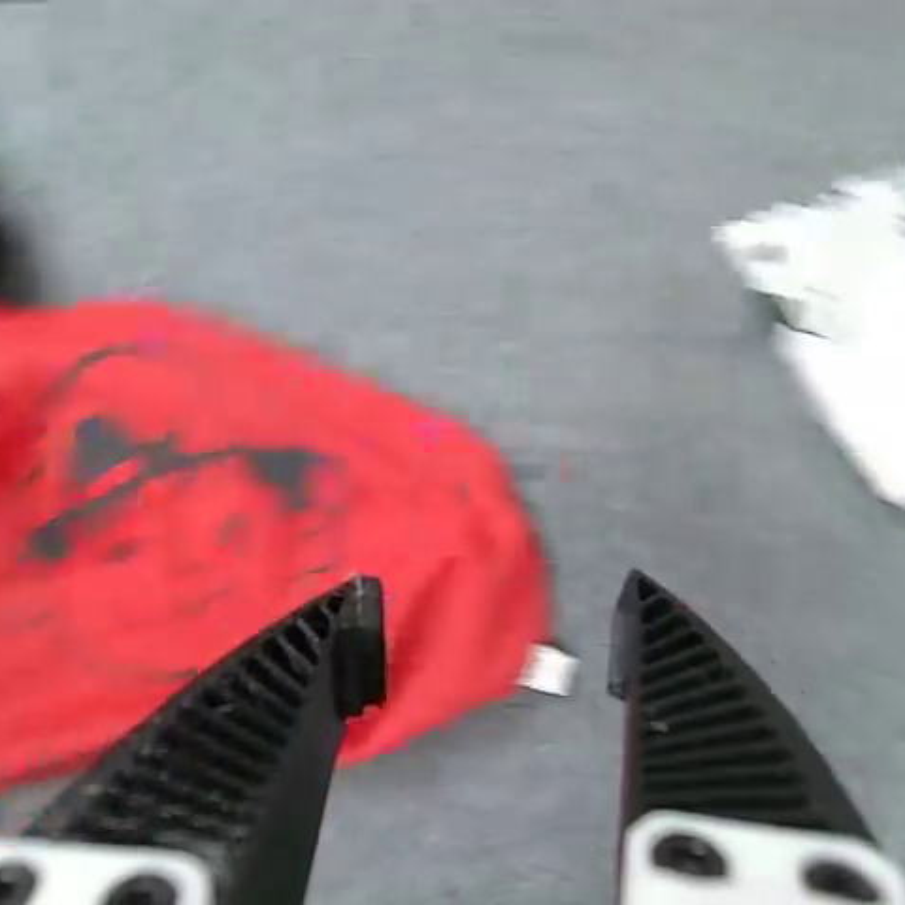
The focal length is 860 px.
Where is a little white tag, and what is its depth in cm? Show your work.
Location: (549, 666)
Edges: (527, 662), (574, 678)
Size in pixels = sqrt((574 - 527)^2 + (678 - 662)^2) = 50 px
Real size ≈ 2.0 cm
Distance from the camera = focal length * real size / size in pixels = 860 * 2.0 / 50 = 34.4 cm
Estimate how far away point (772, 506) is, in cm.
36.8
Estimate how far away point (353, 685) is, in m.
0.12
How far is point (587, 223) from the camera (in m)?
0.42
